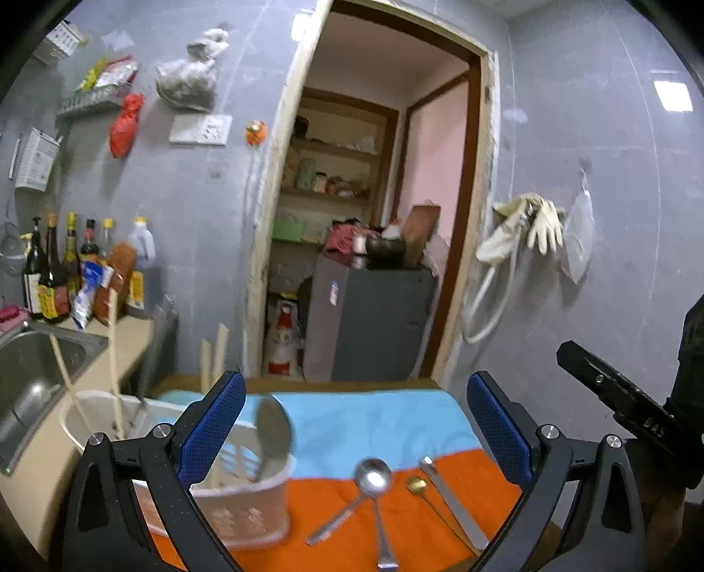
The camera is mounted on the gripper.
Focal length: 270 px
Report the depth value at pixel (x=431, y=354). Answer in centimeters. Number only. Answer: 107.7
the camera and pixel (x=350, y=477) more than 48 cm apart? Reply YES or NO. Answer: NO.
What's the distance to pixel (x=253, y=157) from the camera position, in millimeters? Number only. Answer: 613
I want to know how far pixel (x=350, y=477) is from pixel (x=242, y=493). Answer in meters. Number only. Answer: 0.195
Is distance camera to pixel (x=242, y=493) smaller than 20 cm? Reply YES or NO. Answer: YES.
